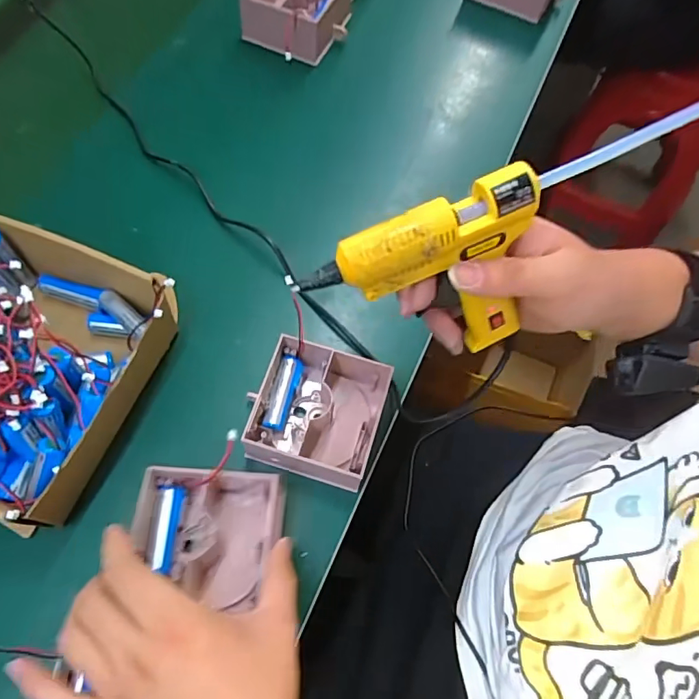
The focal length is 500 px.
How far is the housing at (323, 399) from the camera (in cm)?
42.7
